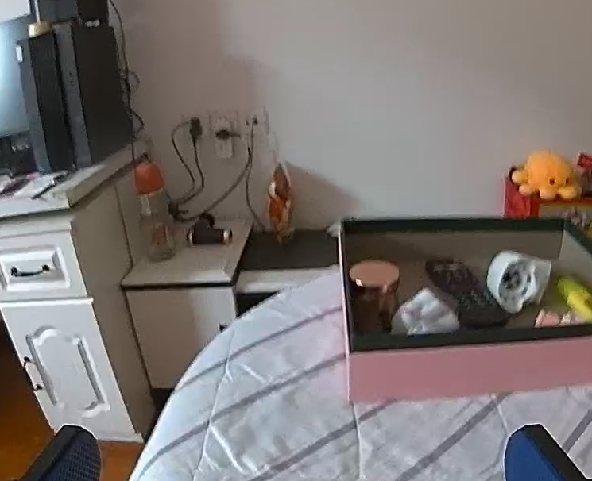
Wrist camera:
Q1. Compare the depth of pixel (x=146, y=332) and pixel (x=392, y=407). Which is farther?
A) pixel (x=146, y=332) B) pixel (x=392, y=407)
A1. A

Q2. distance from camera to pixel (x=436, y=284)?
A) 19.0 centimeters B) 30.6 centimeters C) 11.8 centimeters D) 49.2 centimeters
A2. D

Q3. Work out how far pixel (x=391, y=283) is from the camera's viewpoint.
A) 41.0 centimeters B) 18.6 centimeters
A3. A

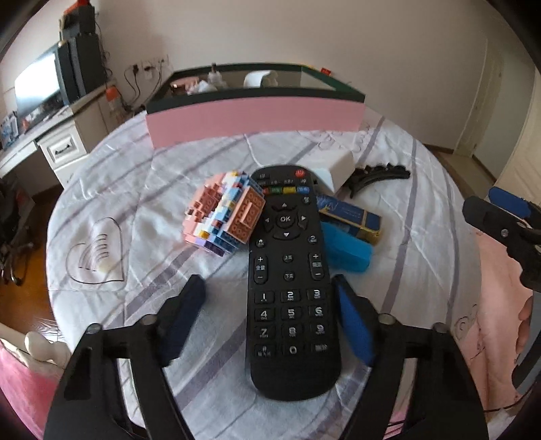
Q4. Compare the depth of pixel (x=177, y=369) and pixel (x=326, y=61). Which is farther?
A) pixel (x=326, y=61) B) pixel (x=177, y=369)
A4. A

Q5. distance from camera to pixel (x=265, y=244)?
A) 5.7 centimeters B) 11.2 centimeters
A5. B

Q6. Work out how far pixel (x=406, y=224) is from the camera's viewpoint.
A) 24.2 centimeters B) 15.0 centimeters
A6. B

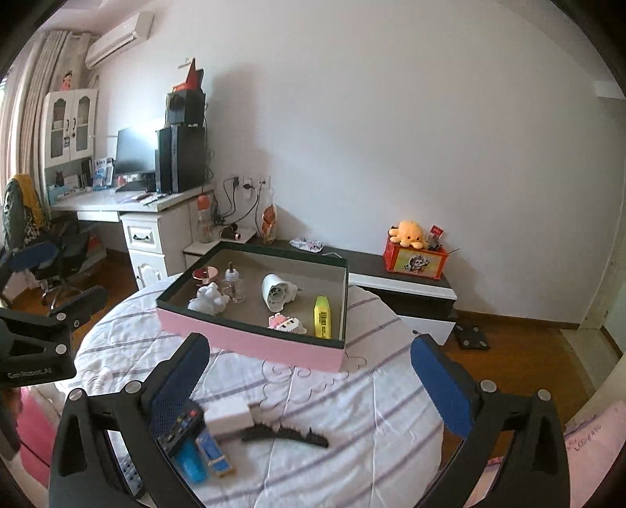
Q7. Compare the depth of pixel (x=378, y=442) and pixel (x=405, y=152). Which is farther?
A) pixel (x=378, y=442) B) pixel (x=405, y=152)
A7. B

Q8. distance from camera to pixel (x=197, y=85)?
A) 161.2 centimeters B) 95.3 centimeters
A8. B

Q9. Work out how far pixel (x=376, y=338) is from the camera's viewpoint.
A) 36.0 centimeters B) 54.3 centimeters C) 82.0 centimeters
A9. A

